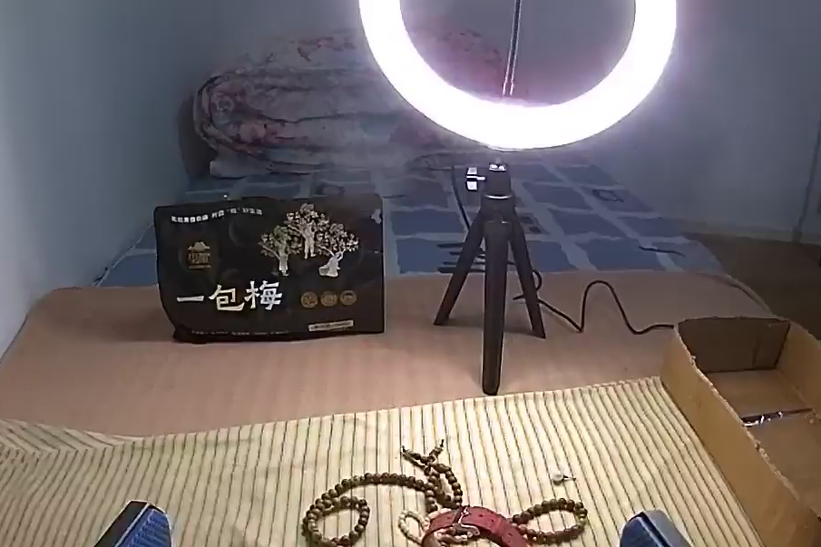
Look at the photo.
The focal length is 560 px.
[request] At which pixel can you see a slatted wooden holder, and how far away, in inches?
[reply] not in view
[request] Where in the image do you see the tripod, and how far from the camera (in inches)?
[reply] (496,235), 19.5 inches
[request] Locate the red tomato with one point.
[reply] not visible
[request] What's the actual width across the black snack bag, in inches?
[reply] 5.8
